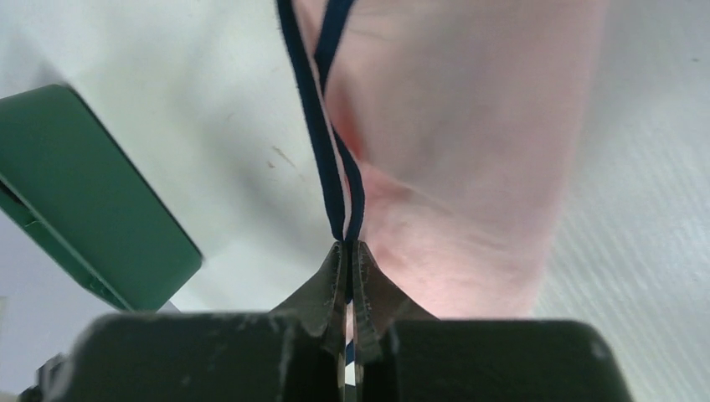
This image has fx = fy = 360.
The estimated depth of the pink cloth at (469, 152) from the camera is 5.3 inches.
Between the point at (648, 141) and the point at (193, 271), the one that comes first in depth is the point at (648, 141).
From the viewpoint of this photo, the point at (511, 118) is 4.7 inches away.
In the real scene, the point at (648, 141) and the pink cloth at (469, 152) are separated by 2.1 inches, point to point.
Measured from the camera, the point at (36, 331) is 24.7 inches away.
